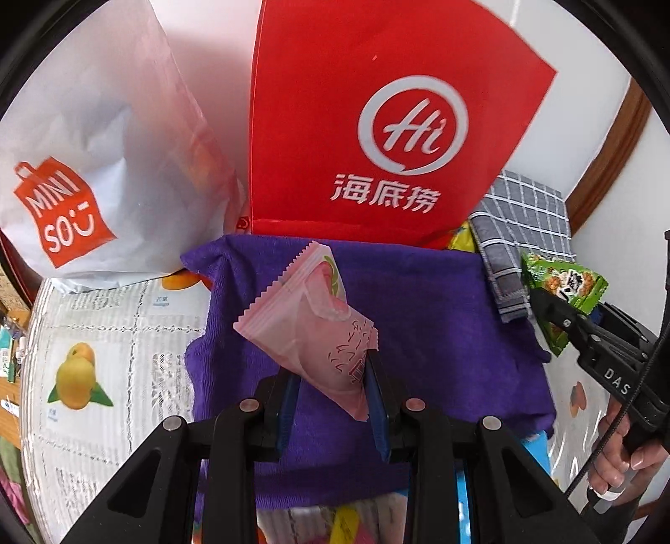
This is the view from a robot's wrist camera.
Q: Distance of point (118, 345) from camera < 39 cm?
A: Yes
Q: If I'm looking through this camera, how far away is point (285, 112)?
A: About 13.7 cm
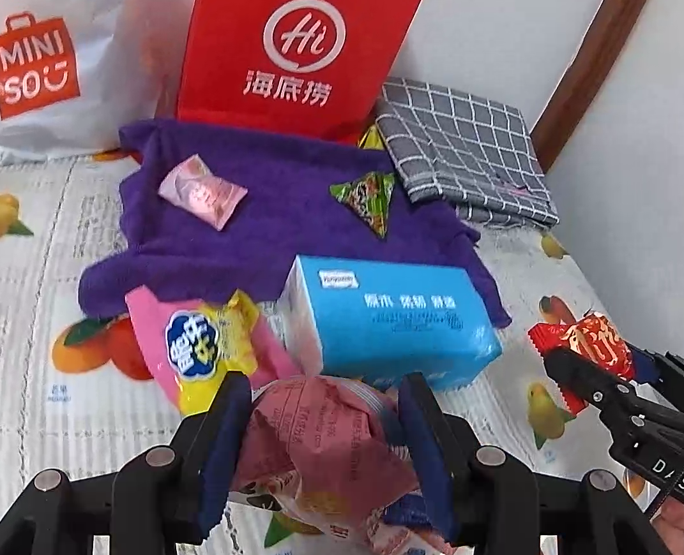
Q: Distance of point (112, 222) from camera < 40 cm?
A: Yes
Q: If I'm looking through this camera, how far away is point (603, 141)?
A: About 61.8 cm
